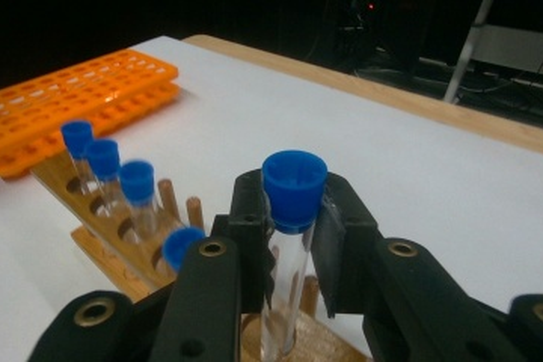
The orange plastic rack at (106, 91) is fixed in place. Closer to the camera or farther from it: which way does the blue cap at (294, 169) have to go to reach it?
farther
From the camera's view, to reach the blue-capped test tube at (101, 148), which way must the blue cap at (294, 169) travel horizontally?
left
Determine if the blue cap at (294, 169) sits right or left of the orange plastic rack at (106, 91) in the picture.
right
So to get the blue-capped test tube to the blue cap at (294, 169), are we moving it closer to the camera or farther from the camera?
closer
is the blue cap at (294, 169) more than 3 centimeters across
no
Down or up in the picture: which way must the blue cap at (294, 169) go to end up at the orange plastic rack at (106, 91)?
up
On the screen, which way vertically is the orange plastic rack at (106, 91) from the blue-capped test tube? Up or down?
up
